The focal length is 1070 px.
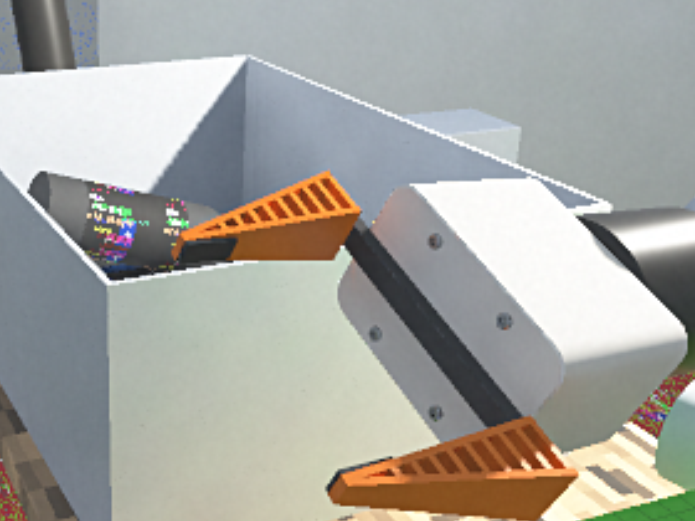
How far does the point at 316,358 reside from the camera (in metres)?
0.741

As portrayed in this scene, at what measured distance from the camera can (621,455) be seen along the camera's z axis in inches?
36.58

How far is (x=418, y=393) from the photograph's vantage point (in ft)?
1.135

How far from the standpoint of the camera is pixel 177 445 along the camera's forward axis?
704 mm

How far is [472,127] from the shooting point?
2.724m

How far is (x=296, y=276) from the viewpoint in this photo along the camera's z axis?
707 mm

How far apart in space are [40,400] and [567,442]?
570 mm

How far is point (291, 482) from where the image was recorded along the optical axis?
0.770 meters

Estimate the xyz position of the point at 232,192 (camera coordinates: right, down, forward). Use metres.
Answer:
(-0.147, -0.087, 1.354)

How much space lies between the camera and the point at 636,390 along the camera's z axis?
0.345m

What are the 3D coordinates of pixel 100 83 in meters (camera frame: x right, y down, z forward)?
(-0.284, -0.205, 1.208)

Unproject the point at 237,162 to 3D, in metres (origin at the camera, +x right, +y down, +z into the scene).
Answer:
(-0.139, -0.124, 1.343)

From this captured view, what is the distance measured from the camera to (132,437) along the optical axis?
0.683 metres
